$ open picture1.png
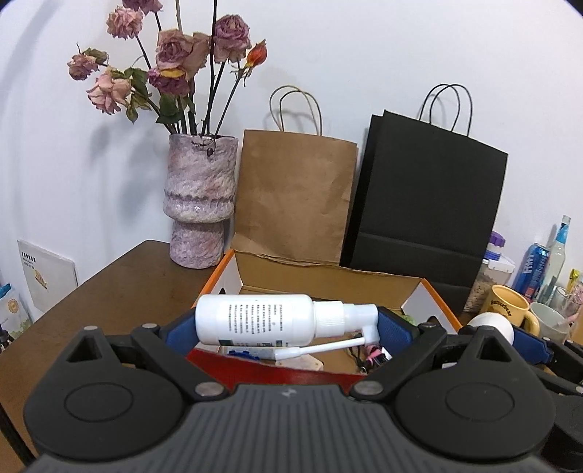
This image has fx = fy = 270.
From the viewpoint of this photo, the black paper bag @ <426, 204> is four hundred millimetres away.
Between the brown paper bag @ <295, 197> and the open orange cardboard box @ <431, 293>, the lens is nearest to the open orange cardboard box.
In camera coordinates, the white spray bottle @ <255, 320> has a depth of one hundred twenty-four millimetres.
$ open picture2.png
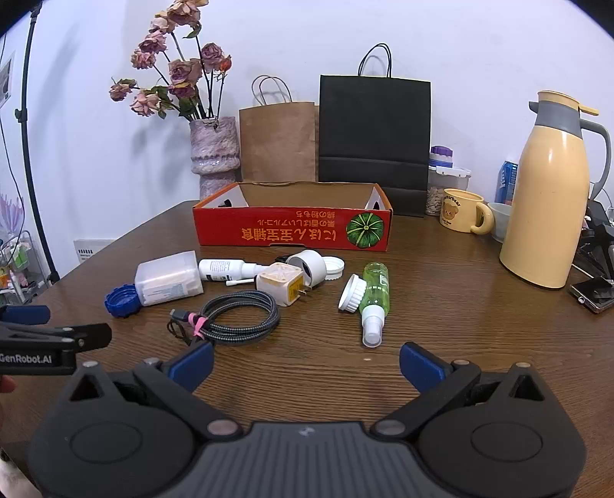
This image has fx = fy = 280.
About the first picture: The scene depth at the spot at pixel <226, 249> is five hundred forty-five millimetres.
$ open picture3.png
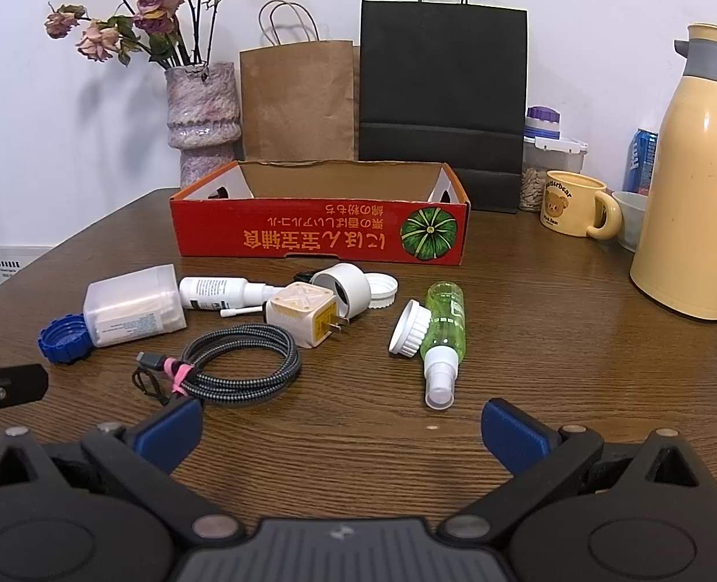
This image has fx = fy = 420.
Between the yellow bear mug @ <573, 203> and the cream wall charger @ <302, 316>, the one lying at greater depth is the yellow bear mug.
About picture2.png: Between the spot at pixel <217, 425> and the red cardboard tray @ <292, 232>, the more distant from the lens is the red cardboard tray @ <292, 232>.
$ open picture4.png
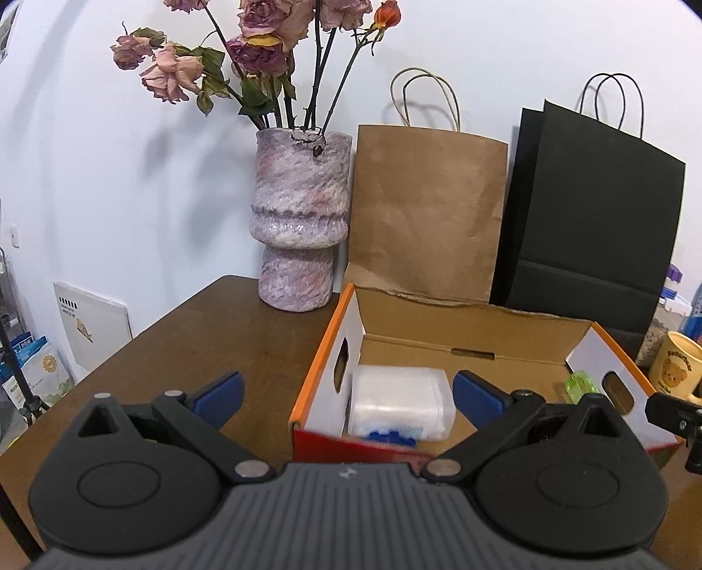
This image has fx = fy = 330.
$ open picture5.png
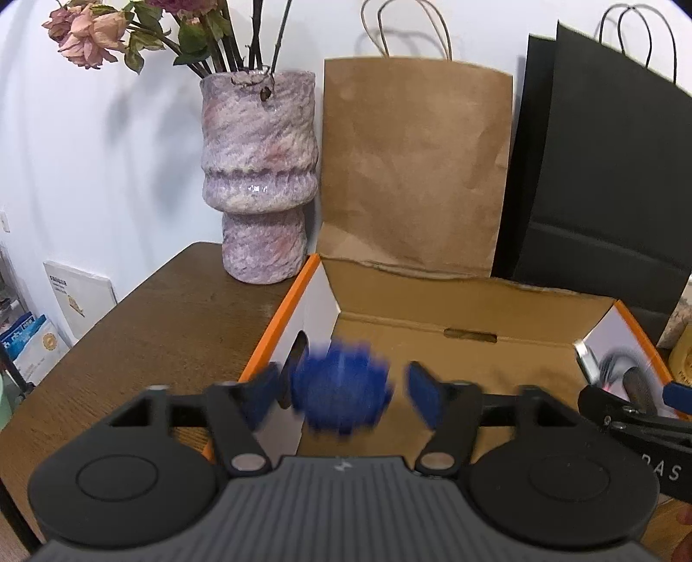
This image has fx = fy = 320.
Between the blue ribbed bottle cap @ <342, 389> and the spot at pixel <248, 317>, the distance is two hundred fifteen millimetres.
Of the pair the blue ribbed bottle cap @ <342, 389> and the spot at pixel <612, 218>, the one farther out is the spot at pixel <612, 218>.
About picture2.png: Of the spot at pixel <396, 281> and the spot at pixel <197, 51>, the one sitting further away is the spot at pixel <197, 51>.
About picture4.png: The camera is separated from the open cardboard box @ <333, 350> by two hundred sixty-four millimetres.
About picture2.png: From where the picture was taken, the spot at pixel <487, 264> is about four hundred thirteen millimetres away.
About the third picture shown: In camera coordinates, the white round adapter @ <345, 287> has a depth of three hundred twenty-nine millimetres.
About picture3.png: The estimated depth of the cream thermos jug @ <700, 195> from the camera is three hundred eighteen millimetres.
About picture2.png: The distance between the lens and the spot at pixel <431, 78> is five hundred fifty-two millimetres.
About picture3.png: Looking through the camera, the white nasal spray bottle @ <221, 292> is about three hundred fifty-three millimetres away.
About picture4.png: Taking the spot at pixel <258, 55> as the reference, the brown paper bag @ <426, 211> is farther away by one hundred fifty millimetres.
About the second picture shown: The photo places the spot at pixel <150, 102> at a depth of five hundred eleven millimetres.
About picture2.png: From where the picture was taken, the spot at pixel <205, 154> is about six hundred thirty-four millimetres away.
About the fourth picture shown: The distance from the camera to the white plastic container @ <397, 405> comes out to two hundred forty-two millimetres.
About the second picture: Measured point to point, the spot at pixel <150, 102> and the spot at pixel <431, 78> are seven hundred millimetres apart.
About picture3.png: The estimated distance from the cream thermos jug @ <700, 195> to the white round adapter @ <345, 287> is three hundred sixty-two millimetres.
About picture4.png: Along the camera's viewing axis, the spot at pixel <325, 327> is four hundred eighteen millimetres out.
